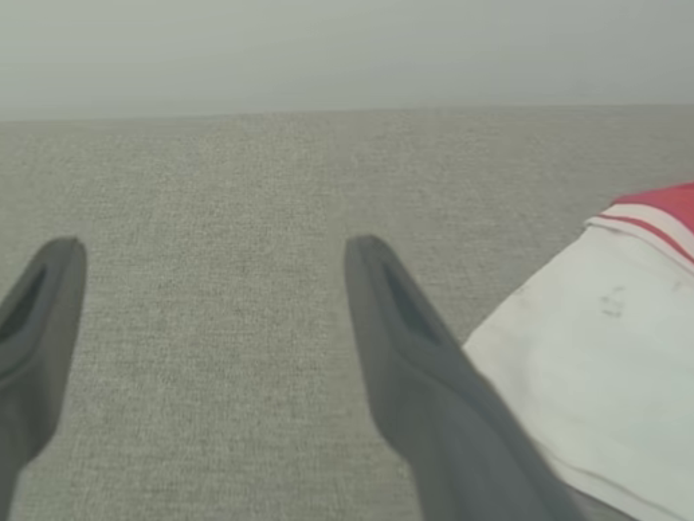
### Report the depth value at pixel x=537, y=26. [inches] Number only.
22.2

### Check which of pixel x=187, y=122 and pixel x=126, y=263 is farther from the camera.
pixel x=187, y=122

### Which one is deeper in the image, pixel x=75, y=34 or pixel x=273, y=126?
pixel x=75, y=34

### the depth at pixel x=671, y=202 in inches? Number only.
11.2

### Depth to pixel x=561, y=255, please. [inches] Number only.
11.0

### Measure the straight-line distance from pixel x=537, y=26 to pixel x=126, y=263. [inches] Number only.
17.0

